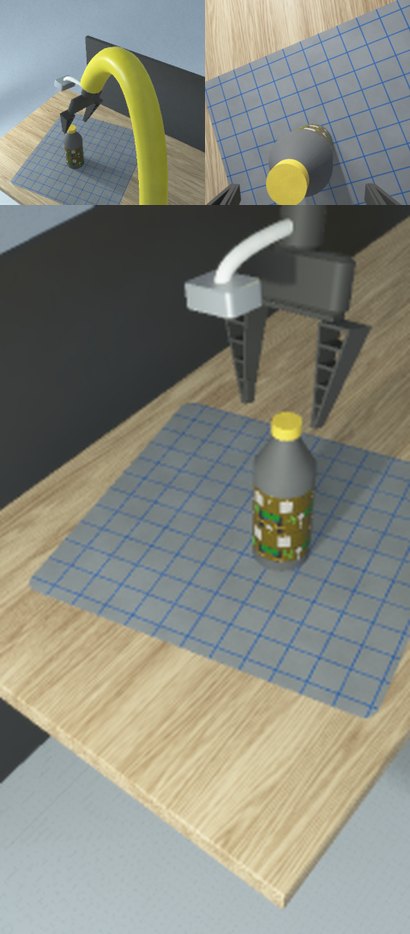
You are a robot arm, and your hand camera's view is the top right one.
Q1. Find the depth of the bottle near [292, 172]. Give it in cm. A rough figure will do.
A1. 13 cm

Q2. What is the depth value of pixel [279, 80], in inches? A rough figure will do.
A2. 13 in

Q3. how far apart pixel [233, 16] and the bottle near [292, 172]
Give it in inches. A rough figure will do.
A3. 13 in

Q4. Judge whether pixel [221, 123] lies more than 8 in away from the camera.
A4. yep

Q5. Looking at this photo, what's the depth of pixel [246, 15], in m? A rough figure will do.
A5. 0.34 m

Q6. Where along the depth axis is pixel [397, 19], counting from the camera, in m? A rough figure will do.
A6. 0.30 m

